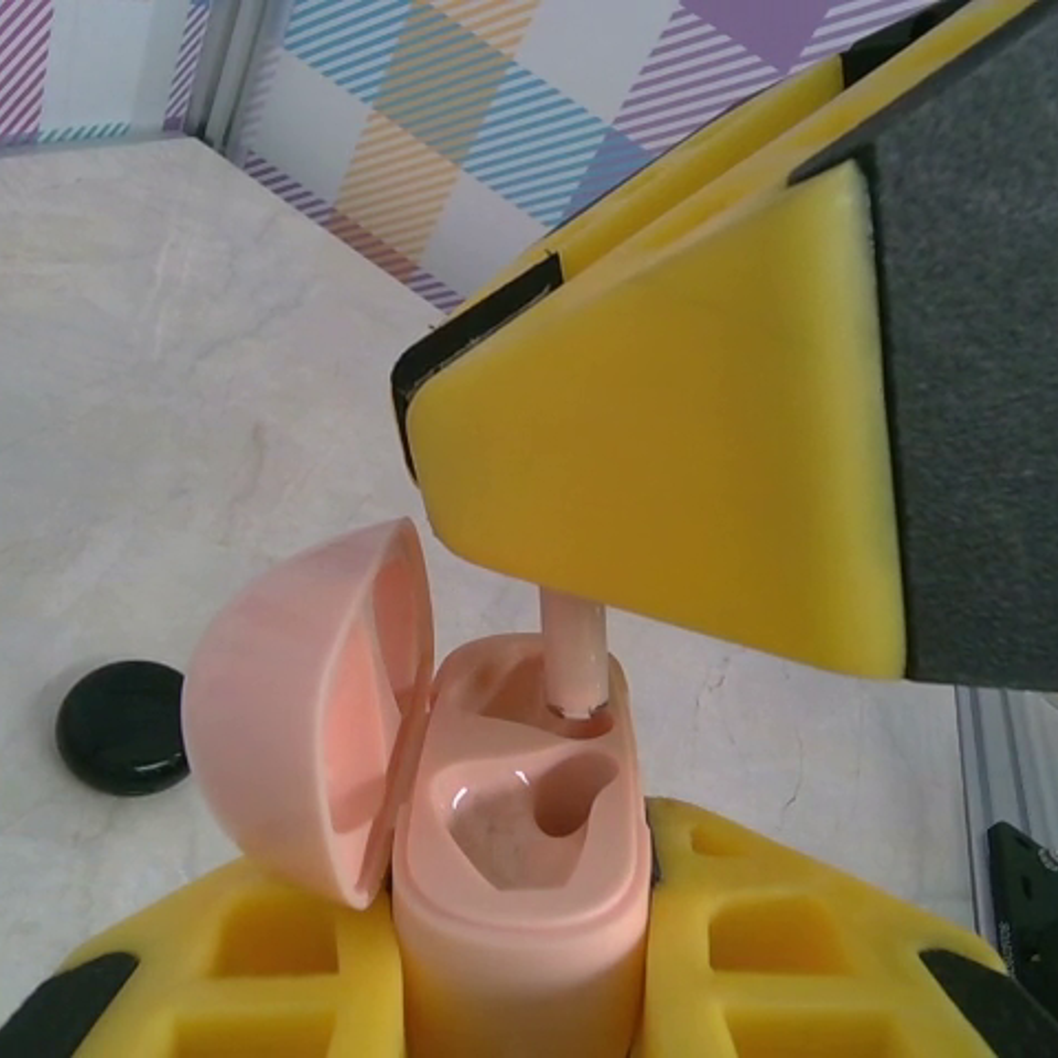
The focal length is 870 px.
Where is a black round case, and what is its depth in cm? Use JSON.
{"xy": [124, 730], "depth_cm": 28.4}
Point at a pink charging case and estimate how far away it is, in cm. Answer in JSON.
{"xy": [488, 821], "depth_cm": 7.2}
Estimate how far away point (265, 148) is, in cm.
73.3
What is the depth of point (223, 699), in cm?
6.2
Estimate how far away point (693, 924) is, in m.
0.06
